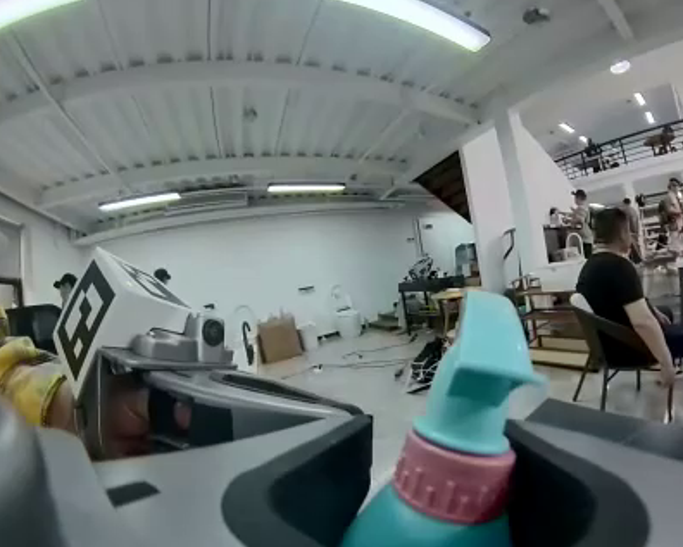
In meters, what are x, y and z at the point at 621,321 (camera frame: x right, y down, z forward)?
(1.190, 0.202, 0.688)

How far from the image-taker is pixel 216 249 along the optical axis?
496.9 cm

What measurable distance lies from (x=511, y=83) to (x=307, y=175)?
3212 mm

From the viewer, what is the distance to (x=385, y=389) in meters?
2.274

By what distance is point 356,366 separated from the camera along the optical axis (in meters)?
3.186

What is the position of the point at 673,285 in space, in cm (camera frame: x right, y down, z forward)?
(361.6, 6.2, 137.2)

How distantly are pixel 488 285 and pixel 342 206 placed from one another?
3277mm

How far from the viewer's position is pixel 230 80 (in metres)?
1.950

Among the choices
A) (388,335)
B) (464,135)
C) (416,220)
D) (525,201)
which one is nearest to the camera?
(525,201)

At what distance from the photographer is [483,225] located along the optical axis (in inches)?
124.84

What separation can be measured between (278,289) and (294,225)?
126.4 centimetres

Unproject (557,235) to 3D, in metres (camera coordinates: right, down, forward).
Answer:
(2.672, -0.545, 2.523)

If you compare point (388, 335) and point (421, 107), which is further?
point (388, 335)

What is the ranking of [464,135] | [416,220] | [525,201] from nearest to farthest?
[525,201] < [464,135] < [416,220]

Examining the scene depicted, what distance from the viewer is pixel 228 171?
3581 millimetres

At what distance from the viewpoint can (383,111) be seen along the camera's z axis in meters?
2.825

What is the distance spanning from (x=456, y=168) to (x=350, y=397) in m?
3.826

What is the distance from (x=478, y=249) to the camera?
320.3cm

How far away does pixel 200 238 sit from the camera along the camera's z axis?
491.8 centimetres

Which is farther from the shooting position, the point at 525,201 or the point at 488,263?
the point at 488,263

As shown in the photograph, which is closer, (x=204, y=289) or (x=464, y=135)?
(x=464, y=135)

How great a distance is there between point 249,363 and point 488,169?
3706mm

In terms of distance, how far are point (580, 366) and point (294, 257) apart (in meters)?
4.896
